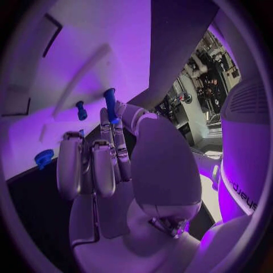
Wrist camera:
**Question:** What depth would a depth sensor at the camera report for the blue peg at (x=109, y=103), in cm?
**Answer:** 11.4 cm

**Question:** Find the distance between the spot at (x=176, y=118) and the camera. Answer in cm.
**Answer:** 128.9 cm

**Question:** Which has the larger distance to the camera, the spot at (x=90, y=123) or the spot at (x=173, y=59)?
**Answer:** The spot at (x=90, y=123)

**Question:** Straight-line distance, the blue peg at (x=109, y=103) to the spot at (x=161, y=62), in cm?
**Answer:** 12.4 cm

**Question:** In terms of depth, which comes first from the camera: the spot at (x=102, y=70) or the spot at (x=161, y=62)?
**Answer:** The spot at (x=102, y=70)

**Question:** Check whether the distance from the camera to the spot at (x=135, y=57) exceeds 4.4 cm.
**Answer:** Yes

